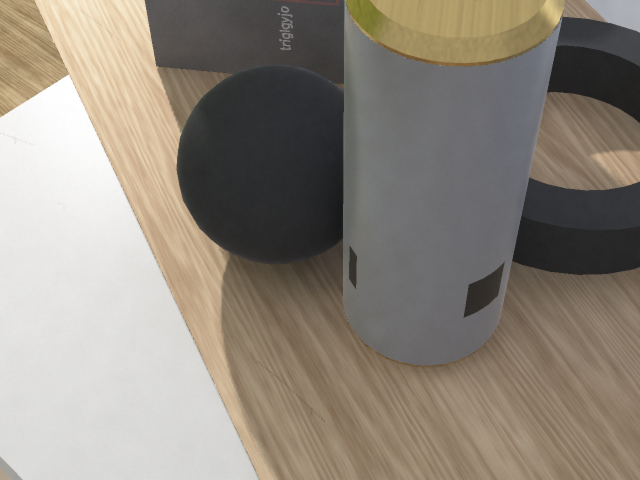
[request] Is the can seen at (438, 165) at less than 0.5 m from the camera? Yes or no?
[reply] Yes
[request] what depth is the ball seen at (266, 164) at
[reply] 0.31 m
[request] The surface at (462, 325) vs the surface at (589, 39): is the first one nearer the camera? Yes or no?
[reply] Yes
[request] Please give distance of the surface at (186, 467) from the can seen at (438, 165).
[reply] 0.13 m
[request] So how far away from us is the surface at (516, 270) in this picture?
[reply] 0.36 m
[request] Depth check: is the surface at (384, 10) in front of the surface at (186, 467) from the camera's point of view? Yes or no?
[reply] Yes
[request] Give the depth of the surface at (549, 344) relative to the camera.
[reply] 0.34 m
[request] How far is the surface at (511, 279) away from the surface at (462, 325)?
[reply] 0.05 m
